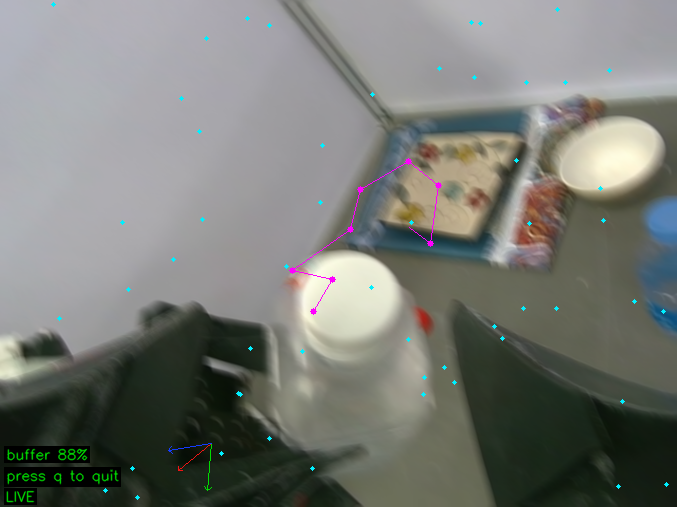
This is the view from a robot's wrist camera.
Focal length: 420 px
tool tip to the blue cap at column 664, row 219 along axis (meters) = 0.14
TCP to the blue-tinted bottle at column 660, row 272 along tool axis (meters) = 0.13
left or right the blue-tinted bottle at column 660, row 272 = right
